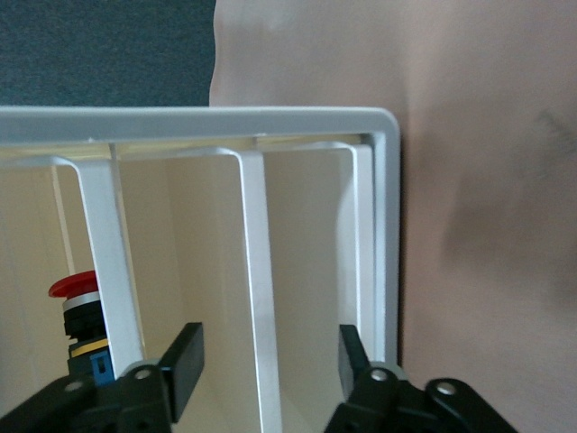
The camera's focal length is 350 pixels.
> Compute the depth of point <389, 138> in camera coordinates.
19.2 centimeters
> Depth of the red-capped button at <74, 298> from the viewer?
18.6 centimeters
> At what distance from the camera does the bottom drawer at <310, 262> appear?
24.0 centimeters
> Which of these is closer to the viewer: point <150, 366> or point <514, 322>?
point <150, 366>
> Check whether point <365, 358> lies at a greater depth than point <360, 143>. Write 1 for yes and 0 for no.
0
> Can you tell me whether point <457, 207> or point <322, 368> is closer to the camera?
point <457, 207>
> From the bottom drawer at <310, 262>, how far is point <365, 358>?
11.6 centimeters
